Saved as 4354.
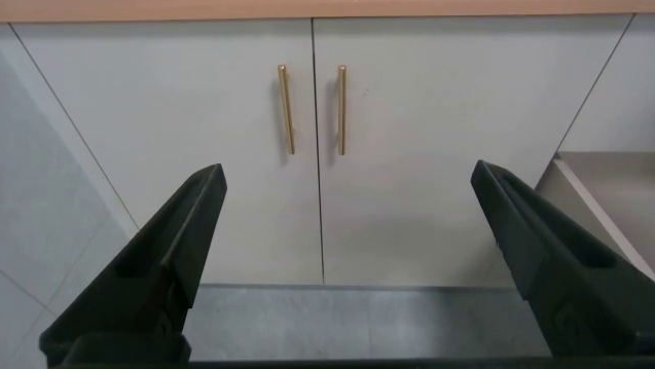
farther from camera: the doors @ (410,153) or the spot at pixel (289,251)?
spot at pixel (289,251)
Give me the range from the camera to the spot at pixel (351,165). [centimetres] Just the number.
63.4
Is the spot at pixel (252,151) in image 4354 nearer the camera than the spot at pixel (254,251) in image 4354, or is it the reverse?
spot at pixel (252,151) in image 4354
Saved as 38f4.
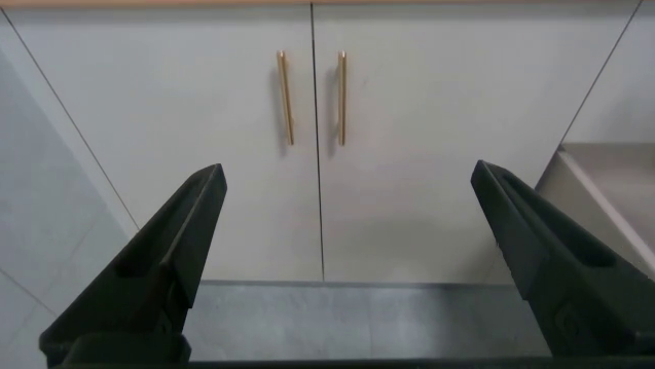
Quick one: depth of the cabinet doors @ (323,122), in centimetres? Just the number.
57.0
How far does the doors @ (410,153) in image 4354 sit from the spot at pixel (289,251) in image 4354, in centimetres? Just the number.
39.0
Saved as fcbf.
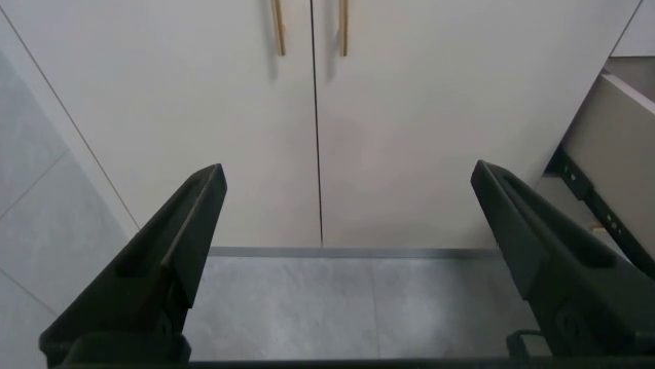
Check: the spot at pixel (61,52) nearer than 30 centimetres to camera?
no
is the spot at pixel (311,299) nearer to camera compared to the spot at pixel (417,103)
no
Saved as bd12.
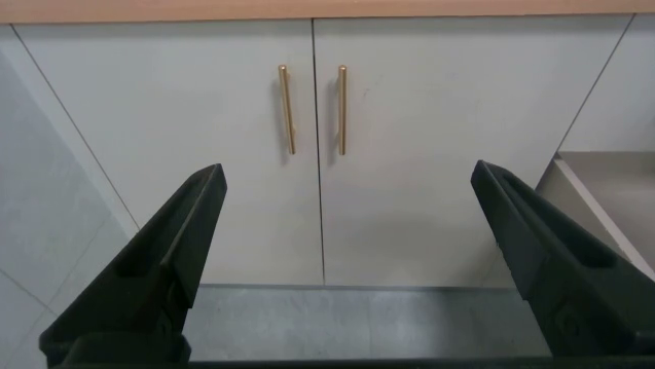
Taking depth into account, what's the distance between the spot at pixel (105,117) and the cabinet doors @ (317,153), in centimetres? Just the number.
36.3
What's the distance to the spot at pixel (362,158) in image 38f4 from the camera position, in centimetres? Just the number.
62.5
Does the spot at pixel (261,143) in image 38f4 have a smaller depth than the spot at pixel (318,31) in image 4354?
no
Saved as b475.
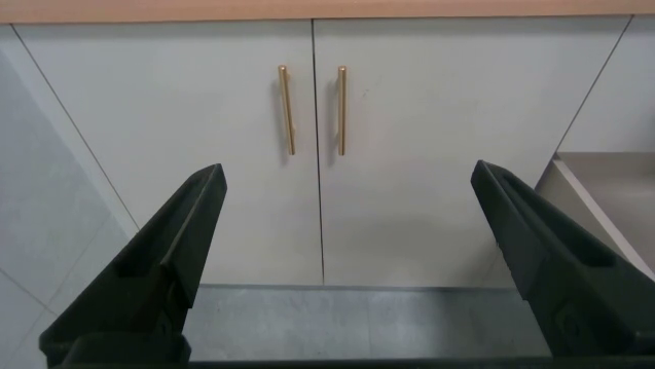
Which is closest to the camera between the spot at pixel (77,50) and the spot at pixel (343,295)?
spot at pixel (77,50)
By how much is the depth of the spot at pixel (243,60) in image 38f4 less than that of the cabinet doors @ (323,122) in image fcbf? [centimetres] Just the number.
7.5
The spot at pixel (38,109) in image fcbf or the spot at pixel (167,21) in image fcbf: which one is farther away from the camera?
spot at pixel (38,109) in image fcbf
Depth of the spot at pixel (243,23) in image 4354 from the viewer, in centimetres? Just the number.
45.9
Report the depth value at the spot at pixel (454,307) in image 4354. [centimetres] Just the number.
100.3
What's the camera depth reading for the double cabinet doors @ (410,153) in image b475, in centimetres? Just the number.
61.4
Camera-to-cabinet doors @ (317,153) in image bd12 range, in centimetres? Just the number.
61.5
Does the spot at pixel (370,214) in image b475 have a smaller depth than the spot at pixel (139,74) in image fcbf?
no
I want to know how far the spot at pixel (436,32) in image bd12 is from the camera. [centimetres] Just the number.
46.4
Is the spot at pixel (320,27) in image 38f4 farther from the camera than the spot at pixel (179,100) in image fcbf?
no
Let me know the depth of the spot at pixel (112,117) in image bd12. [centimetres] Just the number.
56.1
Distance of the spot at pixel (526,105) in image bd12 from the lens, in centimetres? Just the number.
54.3
